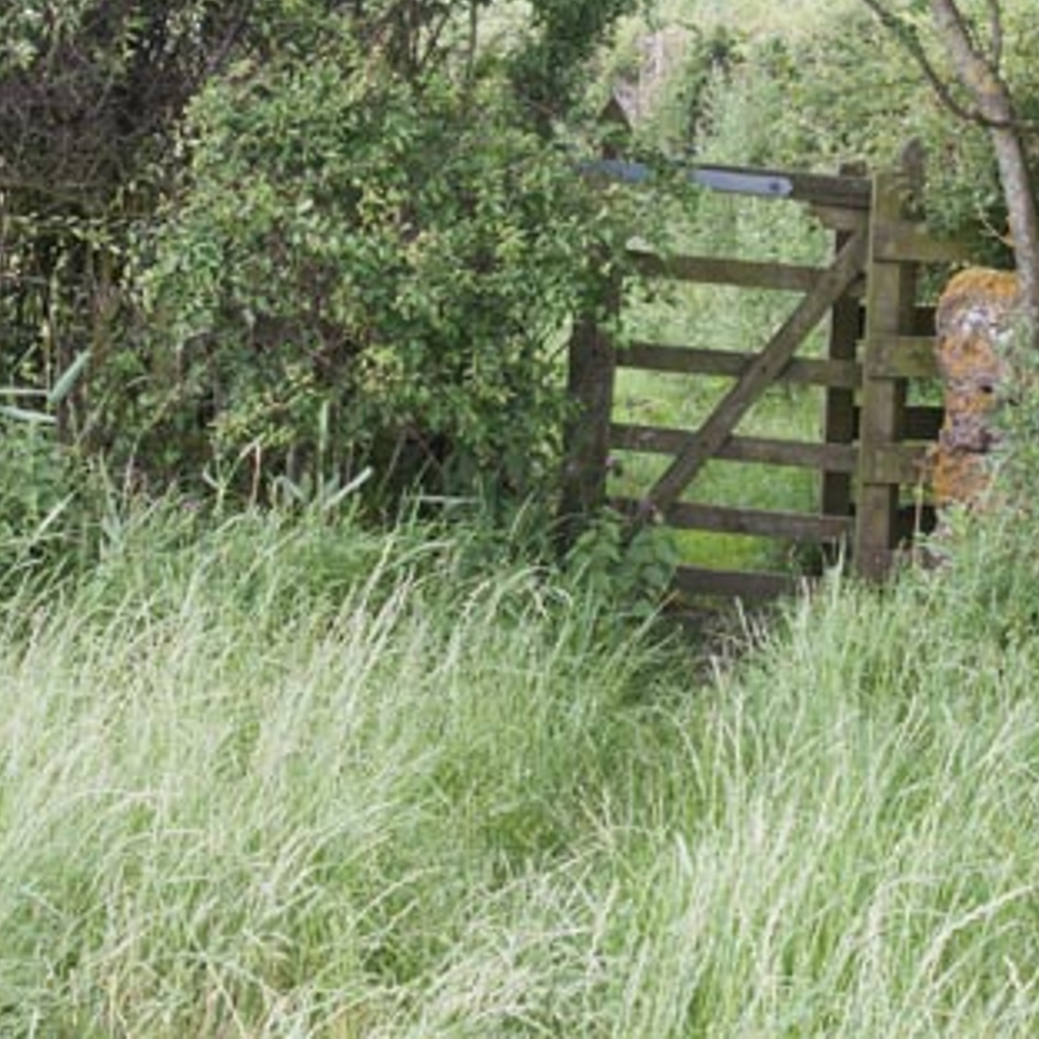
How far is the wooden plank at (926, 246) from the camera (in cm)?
803.9
